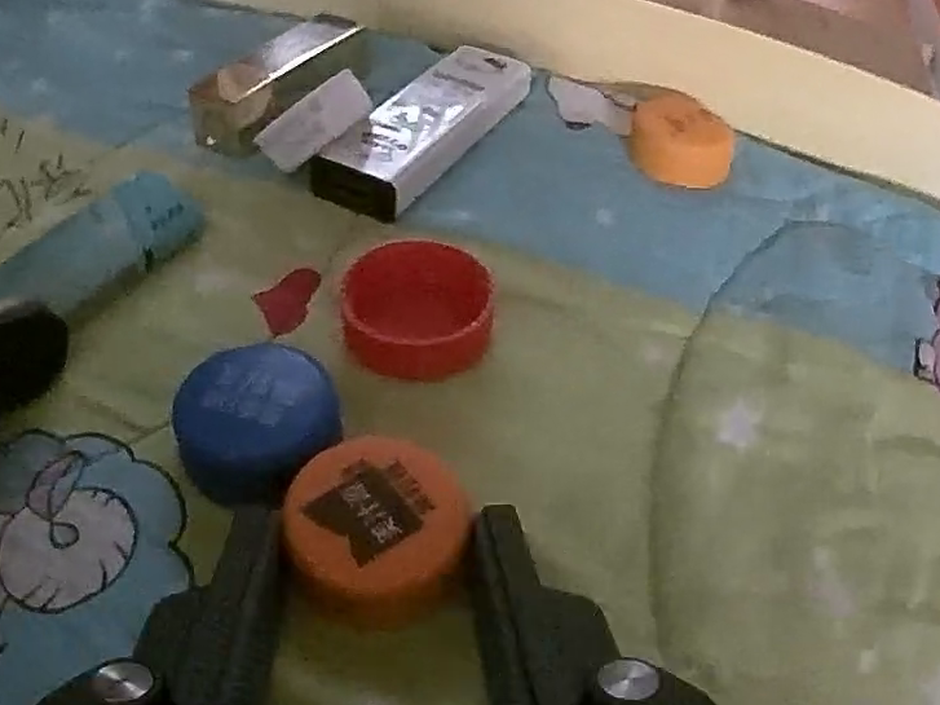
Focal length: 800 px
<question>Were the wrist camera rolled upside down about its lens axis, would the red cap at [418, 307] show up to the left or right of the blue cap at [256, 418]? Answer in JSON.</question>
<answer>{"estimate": "left"}</answer>
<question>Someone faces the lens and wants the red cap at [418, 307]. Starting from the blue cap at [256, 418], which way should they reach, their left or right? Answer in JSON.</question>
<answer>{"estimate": "left"}</answer>
